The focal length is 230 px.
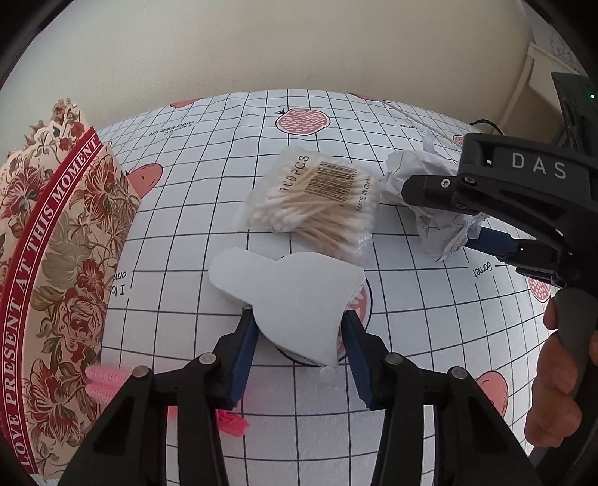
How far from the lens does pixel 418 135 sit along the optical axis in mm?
238

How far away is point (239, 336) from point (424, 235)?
128 millimetres

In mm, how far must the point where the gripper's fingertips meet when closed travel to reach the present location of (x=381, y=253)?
73

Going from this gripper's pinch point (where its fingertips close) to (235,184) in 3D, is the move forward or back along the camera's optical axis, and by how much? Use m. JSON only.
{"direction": "forward", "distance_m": 0.047}

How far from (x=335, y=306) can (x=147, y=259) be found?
13.6cm

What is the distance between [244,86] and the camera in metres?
0.317

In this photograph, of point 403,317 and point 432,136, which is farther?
point 432,136

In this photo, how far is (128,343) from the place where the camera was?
11.4 centimetres

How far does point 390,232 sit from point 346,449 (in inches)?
5.87

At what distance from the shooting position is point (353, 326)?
0.099 m

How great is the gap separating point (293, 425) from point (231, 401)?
0.193ft

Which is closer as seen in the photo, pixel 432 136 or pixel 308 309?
pixel 308 309

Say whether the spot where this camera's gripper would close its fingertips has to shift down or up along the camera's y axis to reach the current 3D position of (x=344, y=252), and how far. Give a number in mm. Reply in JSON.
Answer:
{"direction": "up", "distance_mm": 38}

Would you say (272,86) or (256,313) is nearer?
(256,313)

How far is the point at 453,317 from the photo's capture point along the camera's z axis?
5.11 inches

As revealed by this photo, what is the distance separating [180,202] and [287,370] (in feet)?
0.493

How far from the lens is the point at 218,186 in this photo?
0.581 feet

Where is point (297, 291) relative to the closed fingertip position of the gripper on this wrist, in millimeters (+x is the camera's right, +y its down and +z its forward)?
(0, -18, -19)

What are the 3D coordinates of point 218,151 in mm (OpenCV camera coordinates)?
(-79, -106, 201)

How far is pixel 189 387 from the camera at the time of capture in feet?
0.199

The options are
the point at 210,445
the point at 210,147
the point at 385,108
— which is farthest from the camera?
the point at 385,108

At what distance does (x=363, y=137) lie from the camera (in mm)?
221

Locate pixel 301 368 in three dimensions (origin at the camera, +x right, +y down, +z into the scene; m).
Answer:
(0.002, 0.061, 0.116)

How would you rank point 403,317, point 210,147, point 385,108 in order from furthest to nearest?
1. point 385,108
2. point 210,147
3. point 403,317

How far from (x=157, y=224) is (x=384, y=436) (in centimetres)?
19.3

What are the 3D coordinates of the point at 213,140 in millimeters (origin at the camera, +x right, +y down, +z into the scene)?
(-90, -125, 211)

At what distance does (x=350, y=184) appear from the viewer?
13.7 cm
